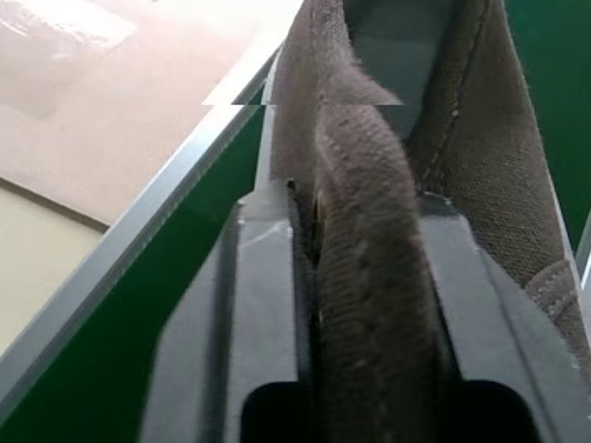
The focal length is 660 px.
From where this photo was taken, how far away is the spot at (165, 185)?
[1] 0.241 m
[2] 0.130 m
2
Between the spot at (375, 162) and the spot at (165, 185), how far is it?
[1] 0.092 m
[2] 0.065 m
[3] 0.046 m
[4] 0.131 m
2
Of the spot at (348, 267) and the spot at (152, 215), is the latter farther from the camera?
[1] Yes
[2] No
1
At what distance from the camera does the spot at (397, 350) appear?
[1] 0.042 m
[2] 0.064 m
2
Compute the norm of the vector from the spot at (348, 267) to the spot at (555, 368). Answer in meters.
0.022 m
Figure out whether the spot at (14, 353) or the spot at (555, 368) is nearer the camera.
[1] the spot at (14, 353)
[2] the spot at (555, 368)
2
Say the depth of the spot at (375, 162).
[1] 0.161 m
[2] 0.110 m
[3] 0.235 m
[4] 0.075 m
4
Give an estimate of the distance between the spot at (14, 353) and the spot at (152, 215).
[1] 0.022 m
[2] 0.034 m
2
